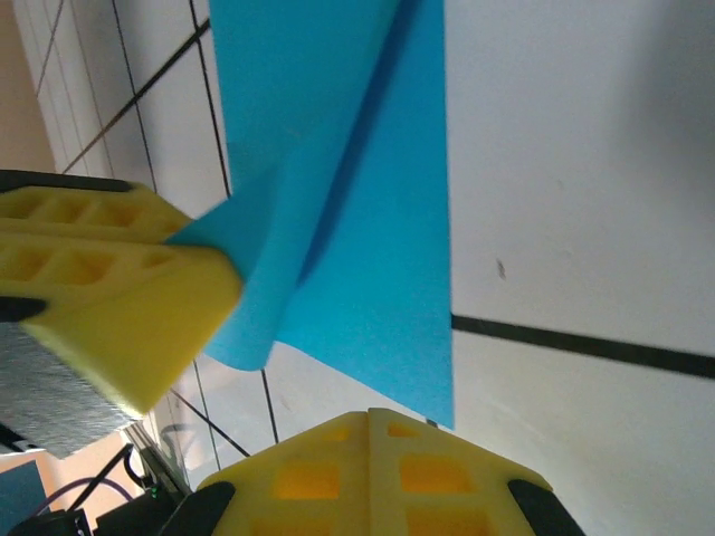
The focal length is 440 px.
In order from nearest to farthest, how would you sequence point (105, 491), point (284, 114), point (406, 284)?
point (406, 284) < point (284, 114) < point (105, 491)

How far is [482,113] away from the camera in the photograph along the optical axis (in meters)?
0.085

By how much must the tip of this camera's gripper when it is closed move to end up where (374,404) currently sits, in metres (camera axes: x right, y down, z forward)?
(0.003, 0.007, 0.044)

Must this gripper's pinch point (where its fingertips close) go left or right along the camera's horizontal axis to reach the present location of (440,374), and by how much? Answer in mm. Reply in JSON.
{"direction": "right", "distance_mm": 19}

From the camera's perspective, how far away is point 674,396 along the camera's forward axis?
0.232 feet

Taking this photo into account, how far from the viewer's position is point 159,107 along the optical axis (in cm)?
22.1

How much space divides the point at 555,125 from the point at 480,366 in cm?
5.3

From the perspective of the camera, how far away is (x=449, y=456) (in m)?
0.071

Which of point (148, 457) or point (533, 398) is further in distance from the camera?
point (148, 457)

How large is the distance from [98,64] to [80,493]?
0.397 metres

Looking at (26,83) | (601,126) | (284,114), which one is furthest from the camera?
(26,83)

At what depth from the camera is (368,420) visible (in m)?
0.084

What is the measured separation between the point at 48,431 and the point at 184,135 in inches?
5.64

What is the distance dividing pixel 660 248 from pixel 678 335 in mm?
14

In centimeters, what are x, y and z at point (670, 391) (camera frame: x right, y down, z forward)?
(5.1, 1.9, 7.1)

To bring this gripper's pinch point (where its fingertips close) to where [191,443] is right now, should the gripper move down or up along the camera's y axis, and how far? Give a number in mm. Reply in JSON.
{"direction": "down", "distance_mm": 98}

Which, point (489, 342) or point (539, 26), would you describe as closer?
point (539, 26)

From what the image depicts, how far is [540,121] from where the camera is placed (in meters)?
0.077

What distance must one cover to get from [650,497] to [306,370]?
11.3 cm

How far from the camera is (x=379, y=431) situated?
0.079 metres

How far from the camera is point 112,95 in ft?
0.924

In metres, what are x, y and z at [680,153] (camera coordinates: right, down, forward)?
(0.047, -0.017, 0.063)

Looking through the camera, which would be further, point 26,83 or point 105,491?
point 26,83

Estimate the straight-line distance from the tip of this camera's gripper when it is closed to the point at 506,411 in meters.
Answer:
0.032

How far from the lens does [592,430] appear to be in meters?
0.083

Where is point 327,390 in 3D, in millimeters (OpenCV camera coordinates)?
(-10, 42, 157)

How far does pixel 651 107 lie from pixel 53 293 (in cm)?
10.9
